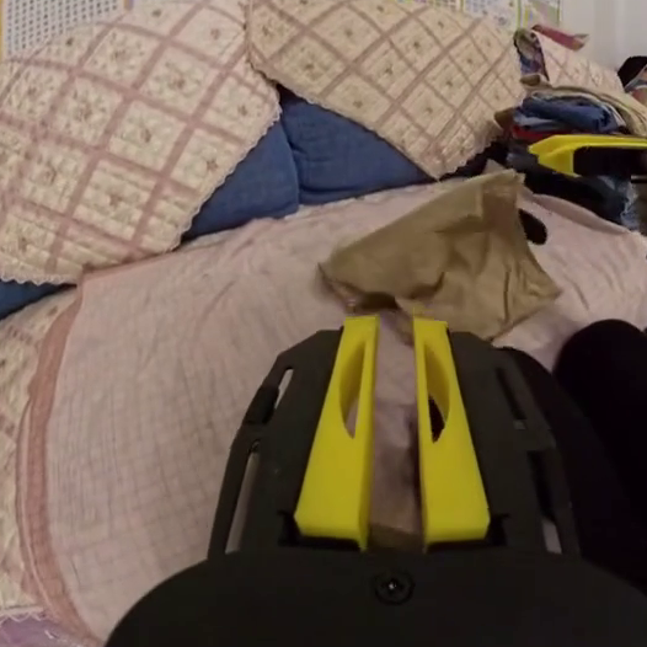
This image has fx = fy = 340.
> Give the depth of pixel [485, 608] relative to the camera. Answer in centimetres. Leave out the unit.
4
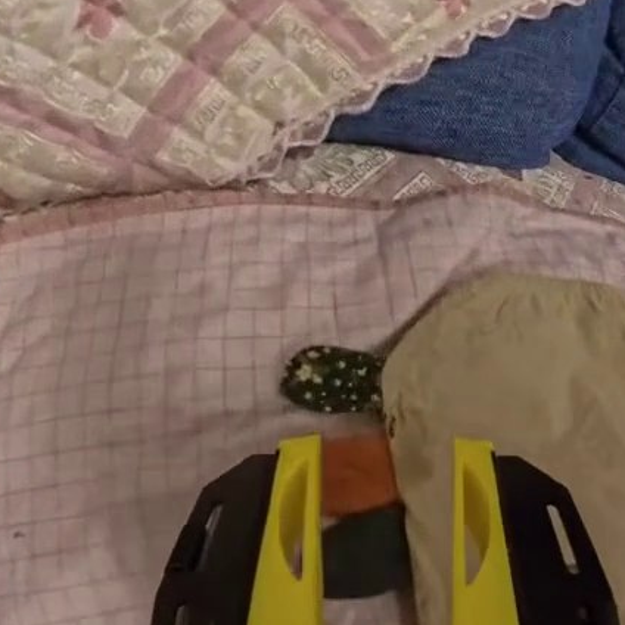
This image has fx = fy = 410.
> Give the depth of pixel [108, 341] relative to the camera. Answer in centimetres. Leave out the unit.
37
